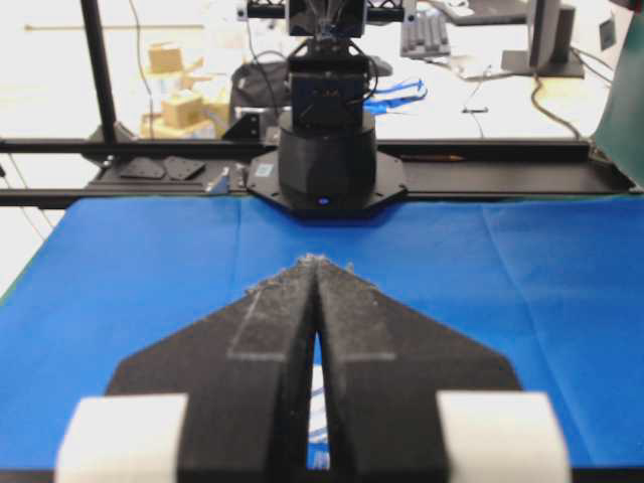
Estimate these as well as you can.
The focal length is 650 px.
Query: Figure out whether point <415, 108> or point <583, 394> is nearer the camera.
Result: point <583, 394>
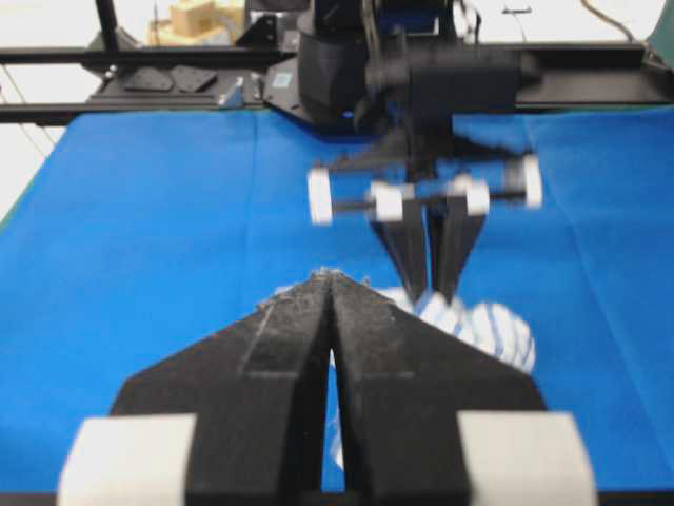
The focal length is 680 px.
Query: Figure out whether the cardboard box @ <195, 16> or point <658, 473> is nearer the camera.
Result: point <658, 473>
